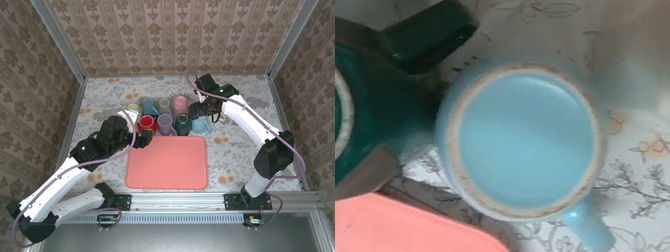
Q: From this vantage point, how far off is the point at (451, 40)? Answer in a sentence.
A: I'd estimate 20.8 cm.
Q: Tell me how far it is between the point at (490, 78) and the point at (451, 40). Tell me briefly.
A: About 5.2 cm.
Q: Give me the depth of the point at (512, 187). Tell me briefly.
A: Approximately 16.8 cm.
